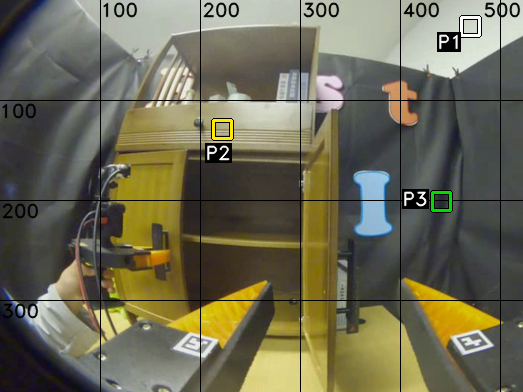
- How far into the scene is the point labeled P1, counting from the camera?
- 52.8cm
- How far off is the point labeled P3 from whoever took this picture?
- 63.4cm
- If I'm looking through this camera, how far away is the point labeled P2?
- 48.0cm
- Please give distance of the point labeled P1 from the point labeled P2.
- 133.2cm
